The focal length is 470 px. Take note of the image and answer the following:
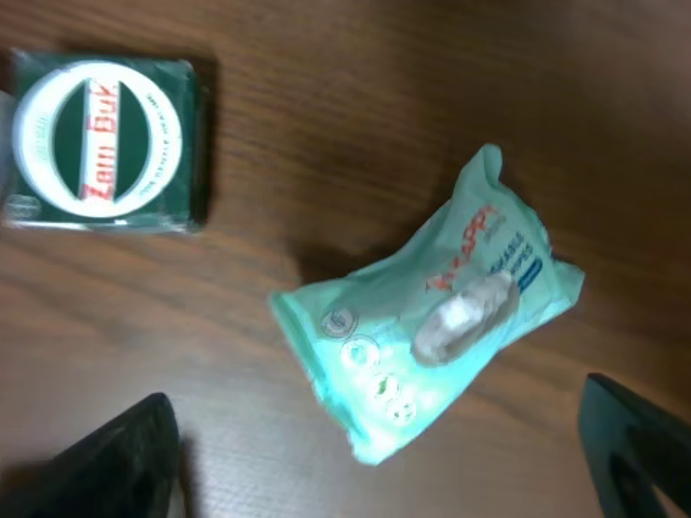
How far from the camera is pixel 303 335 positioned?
171 millimetres

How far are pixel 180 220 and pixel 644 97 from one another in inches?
8.50

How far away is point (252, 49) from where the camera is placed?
0.201 metres

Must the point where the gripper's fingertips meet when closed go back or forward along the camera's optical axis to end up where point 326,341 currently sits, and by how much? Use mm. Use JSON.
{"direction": "forward", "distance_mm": 72}

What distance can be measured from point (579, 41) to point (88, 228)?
226 mm

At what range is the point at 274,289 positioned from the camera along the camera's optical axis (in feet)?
0.649

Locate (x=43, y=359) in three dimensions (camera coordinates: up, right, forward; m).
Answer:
(-0.040, -0.120, 0.190)

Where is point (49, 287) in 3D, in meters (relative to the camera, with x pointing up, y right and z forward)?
(-0.011, -0.118, 0.191)

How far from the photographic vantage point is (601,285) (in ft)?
0.687

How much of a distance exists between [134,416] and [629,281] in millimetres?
213

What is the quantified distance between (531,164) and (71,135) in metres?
0.187

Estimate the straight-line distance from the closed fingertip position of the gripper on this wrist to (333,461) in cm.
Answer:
11.5

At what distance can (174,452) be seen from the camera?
3.89 inches

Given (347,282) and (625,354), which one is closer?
(347,282)

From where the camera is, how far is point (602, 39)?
0.214 meters

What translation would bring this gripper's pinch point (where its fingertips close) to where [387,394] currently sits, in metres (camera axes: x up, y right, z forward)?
(-0.014, 0.011, 0.071)

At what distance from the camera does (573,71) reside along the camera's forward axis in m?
0.212

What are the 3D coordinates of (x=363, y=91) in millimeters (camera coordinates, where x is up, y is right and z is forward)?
(73, 8, 204)

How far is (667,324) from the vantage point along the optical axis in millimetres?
211

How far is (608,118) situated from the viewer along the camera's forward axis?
0.213 meters

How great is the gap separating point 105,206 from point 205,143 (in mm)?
44

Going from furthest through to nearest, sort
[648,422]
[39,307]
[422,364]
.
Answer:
[39,307] → [422,364] → [648,422]

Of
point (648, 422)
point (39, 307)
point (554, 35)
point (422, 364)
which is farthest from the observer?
point (554, 35)

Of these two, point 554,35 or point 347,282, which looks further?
point 554,35

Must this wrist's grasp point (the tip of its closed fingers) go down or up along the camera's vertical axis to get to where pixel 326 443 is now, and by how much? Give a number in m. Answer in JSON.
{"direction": "down", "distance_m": 0.044}

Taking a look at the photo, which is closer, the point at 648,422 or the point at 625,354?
the point at 648,422

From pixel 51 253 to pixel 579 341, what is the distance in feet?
0.751
